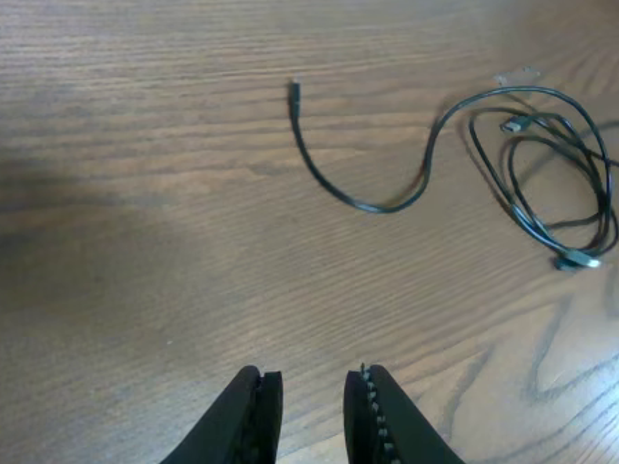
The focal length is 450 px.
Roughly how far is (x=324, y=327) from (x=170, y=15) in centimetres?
26.0

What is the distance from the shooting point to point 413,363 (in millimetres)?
310

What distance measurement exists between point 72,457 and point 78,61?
241mm

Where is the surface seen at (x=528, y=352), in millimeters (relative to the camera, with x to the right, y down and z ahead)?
(174, 96, 353)

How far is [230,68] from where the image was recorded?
34.5cm

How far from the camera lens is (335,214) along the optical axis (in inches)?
13.06

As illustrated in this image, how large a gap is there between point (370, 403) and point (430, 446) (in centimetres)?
2.2

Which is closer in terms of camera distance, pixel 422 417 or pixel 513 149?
pixel 422 417

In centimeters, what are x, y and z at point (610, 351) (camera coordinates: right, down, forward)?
(26.5, 10.6, 38.9)

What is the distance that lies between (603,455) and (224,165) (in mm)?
364

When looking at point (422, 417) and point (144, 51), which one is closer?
point (422, 417)

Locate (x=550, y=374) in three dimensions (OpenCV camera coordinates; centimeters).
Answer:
(19.3, 11.4, 35.3)

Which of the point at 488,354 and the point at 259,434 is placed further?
the point at 488,354

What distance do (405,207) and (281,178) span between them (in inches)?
4.14

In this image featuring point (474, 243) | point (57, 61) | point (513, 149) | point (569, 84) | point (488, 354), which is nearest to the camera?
point (57, 61)

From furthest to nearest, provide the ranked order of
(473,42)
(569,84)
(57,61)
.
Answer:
(569,84) > (473,42) > (57,61)

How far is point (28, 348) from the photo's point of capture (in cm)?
22.9

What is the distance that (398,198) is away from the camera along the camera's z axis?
36.1 centimetres

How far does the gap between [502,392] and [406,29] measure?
347mm

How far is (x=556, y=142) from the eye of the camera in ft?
1.555

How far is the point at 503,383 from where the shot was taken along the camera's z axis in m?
0.333

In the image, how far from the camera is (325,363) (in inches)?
11.28

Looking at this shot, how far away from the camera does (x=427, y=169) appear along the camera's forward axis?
15.09 inches
